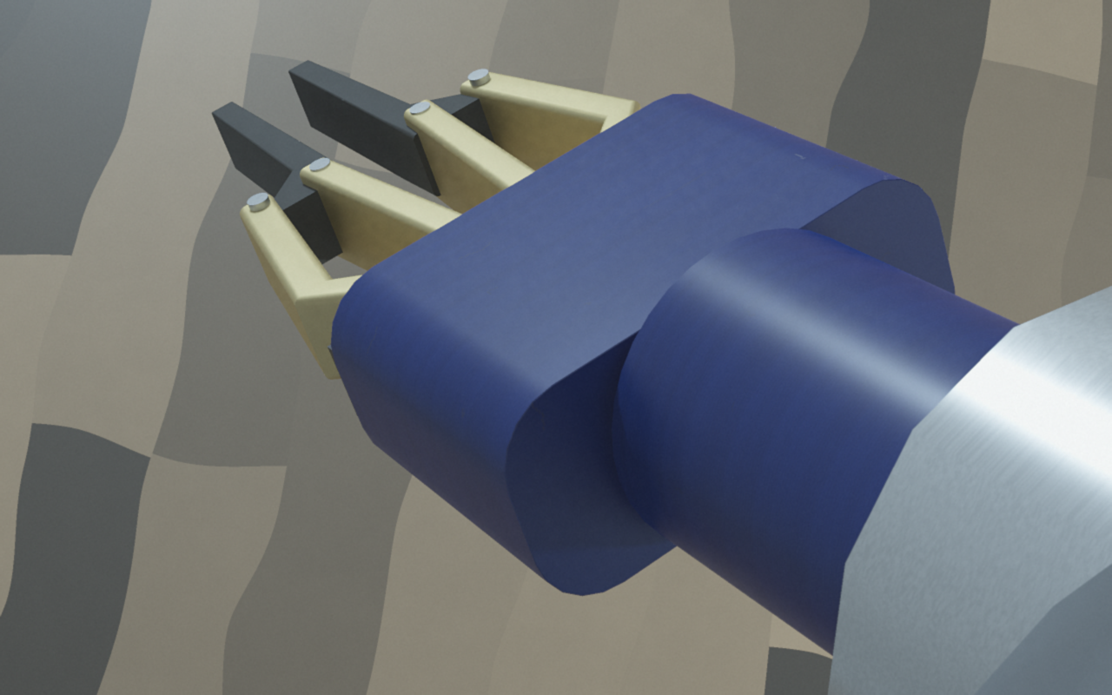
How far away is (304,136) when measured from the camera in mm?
884

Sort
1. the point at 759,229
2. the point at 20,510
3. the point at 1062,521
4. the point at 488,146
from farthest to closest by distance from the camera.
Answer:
the point at 20,510 → the point at 488,146 → the point at 759,229 → the point at 1062,521

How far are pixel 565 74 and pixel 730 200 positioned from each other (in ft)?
1.81

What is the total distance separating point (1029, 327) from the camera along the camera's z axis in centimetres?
26.0

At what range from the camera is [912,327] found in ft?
0.96

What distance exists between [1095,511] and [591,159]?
16.1 cm

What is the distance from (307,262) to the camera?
400 mm

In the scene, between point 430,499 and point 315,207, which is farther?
point 430,499

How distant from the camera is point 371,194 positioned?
1.356 ft

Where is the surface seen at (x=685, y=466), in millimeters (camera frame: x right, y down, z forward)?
(19, 18, 310)

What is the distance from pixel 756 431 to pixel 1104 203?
62.0 cm

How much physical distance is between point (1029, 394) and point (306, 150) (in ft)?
0.75

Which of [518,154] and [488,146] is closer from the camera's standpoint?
[488,146]

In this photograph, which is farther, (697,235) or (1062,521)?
(697,235)

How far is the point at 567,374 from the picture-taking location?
322 millimetres

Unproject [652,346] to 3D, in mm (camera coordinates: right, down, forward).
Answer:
(15, 0, 319)

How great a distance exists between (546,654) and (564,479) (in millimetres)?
504

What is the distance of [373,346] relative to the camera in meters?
0.36

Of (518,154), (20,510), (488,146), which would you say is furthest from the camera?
(20,510)

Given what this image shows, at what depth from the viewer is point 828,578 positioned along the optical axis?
0.28m

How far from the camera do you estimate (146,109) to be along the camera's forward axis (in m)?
0.89

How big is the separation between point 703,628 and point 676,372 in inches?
20.68

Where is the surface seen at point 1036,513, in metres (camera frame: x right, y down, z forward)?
(0.055, 0.019, 0.240)
